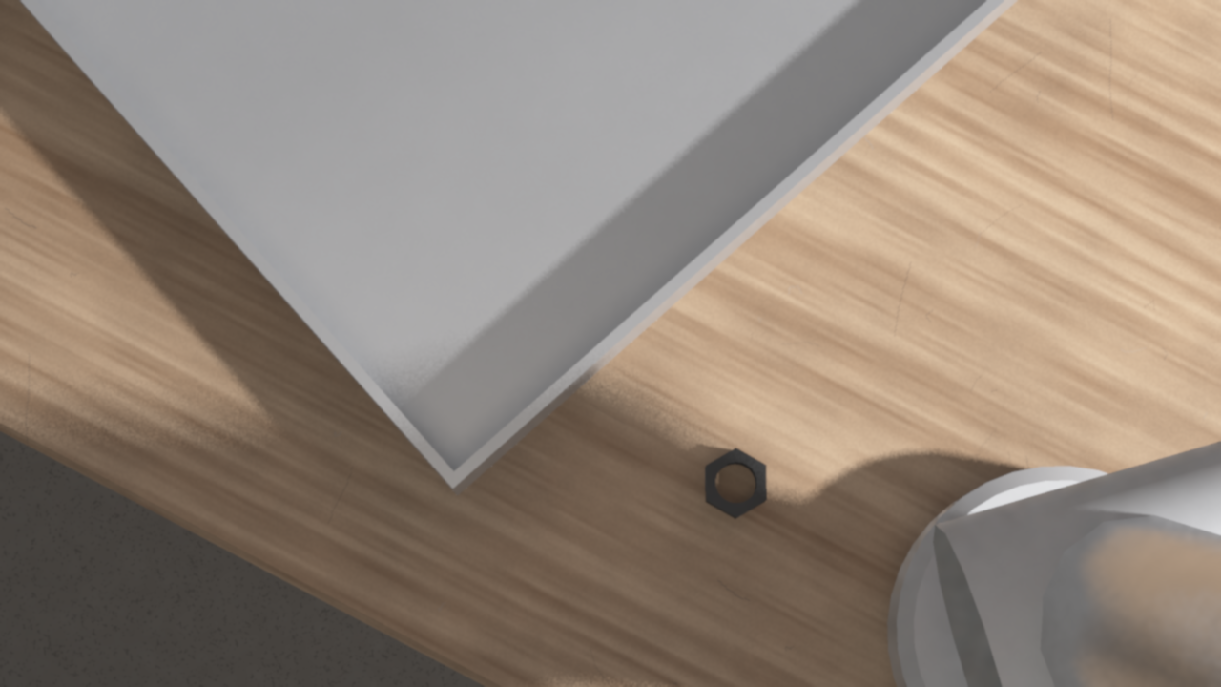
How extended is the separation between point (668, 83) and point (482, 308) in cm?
7.9

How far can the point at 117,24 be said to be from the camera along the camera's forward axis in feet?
2.871

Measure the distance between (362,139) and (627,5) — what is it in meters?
0.080

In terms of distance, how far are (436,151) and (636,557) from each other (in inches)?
4.80

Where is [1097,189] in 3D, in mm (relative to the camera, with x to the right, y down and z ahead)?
(132, -42, 874)

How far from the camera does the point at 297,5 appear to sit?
876 millimetres

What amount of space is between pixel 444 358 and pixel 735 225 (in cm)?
8.7

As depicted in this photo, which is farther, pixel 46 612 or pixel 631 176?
pixel 46 612

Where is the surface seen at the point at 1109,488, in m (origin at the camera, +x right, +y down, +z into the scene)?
(0.111, 0.032, 0.719)

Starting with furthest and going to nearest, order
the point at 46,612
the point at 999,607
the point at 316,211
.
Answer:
the point at 46,612
the point at 316,211
the point at 999,607

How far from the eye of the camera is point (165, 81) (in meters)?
0.873

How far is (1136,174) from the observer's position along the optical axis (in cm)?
87.4

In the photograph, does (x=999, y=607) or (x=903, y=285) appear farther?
(x=903, y=285)

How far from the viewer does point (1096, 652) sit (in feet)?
2.089

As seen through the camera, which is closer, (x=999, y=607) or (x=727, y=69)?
(x=999, y=607)

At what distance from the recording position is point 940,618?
0.826 m

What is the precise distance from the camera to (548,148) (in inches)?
34.31

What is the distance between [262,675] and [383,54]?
64.8 centimetres

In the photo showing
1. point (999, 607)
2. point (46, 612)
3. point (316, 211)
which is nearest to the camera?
point (999, 607)

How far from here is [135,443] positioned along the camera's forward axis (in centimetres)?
86.5

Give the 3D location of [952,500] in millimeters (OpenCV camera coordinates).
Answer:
(91, 42, 864)

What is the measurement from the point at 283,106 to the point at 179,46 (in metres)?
0.033

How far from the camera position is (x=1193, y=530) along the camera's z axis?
26.10 inches
